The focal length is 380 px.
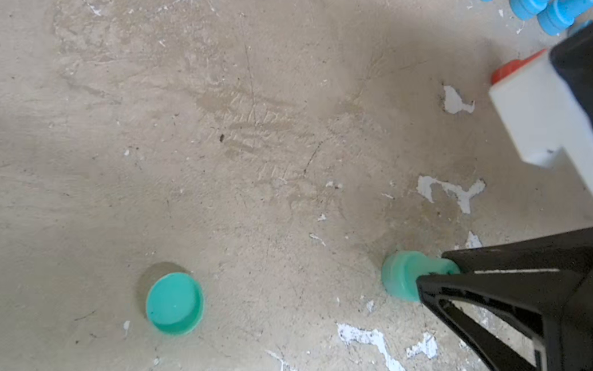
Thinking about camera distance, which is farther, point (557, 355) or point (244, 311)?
point (244, 311)

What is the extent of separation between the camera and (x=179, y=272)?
0.570 feet

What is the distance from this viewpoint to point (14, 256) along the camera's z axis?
15.4 centimetres

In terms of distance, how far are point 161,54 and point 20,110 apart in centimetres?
7.3

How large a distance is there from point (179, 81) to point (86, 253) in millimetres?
95

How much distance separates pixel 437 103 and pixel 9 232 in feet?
0.880

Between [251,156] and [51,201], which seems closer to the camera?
[51,201]

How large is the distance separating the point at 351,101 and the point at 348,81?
0.013 metres

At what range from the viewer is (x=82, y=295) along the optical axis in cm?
16.2

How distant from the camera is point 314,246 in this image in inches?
8.52

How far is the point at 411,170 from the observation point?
0.260 metres

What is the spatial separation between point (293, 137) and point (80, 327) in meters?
0.142

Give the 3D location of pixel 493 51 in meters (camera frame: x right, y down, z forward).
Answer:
(0.158, -0.102, 0.329)

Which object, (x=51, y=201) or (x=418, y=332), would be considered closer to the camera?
(x=51, y=201)

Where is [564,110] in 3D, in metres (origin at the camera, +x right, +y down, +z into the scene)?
(0.075, -0.020, 0.115)

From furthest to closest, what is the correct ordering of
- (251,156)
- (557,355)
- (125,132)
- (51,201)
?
(251,156) → (125,132) → (51,201) → (557,355)

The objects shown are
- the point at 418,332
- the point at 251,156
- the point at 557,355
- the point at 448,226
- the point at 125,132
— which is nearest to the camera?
the point at 557,355

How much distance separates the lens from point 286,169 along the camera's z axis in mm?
220

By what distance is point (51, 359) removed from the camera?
15.1 cm

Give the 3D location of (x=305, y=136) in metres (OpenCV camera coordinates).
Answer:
(0.005, -0.027, 0.231)

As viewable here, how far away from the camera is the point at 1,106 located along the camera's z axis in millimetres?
165

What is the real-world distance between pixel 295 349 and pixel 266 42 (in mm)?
166

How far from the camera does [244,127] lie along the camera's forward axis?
8.46 inches
